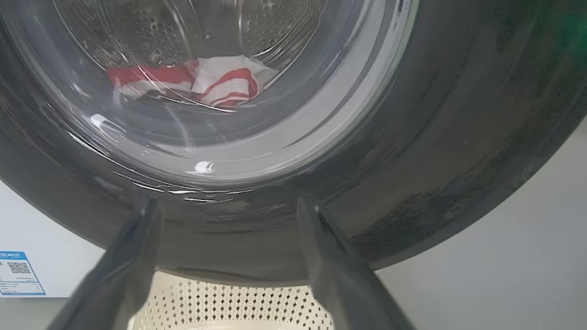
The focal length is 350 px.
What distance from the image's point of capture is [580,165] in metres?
1.148

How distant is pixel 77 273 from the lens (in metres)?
0.438

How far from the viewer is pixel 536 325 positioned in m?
0.644

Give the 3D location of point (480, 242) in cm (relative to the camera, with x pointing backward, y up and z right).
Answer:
(-79.3, -16.5, 38.7)

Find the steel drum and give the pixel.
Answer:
(143, 23)

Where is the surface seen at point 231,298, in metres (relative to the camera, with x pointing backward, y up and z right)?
(-0.499, -0.199, -0.091)

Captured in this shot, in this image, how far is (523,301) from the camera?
2.245 ft

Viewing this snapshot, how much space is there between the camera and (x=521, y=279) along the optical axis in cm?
73.0

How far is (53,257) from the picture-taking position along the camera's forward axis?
411 mm

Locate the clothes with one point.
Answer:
(215, 81)

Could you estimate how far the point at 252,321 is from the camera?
52.3 cm

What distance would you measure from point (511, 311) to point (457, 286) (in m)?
0.091

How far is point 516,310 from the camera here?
0.665 metres

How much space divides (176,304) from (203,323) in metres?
0.061

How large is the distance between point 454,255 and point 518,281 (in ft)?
0.380
